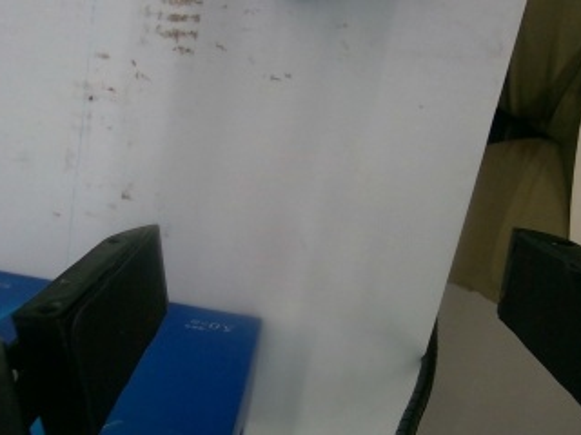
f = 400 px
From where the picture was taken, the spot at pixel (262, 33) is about 11 in away.
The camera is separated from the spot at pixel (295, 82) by 11 in.
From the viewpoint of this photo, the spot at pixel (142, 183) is 12 in away.
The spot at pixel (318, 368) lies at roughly 13 in from the camera.
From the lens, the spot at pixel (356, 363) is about 13 in away.
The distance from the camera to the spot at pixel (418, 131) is 11 in.
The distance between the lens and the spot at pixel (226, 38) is 11 in.
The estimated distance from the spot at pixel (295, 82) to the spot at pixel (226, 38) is 2 in.
